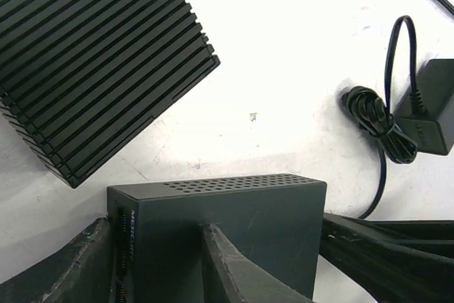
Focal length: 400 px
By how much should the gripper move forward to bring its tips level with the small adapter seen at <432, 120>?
0.086 metres

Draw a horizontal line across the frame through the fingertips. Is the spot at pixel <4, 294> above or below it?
below

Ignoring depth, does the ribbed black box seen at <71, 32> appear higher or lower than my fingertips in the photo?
higher

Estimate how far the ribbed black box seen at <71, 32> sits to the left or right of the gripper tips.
left 0.023 metres

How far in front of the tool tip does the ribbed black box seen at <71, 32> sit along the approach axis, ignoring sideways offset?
0.021 metres

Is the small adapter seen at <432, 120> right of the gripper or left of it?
right

